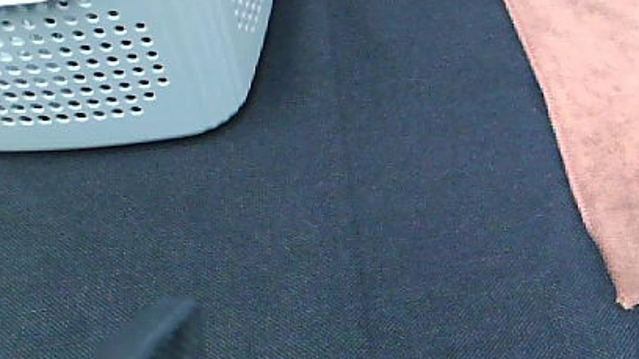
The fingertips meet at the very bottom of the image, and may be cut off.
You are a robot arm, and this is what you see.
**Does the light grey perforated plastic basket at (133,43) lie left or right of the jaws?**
left

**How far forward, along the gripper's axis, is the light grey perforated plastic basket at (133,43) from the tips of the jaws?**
0.287 m

